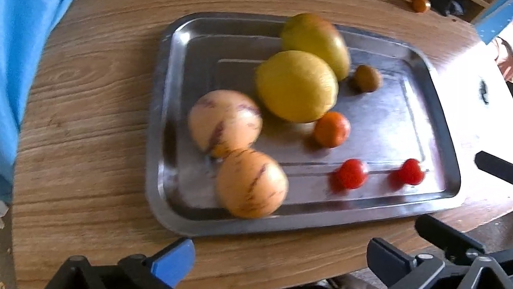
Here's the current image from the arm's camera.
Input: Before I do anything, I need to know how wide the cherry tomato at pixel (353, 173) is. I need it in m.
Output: 0.026 meters
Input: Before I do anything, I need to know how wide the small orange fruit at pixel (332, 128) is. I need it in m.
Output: 0.031 meters
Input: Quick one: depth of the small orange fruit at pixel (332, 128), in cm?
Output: 21.2 centimeters
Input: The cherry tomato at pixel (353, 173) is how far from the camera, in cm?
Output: 21.1 centimeters
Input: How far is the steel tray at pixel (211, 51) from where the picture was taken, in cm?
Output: 23.2 centimeters
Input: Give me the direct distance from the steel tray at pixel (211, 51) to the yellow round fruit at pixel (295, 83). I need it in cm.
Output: 10.0 centimeters
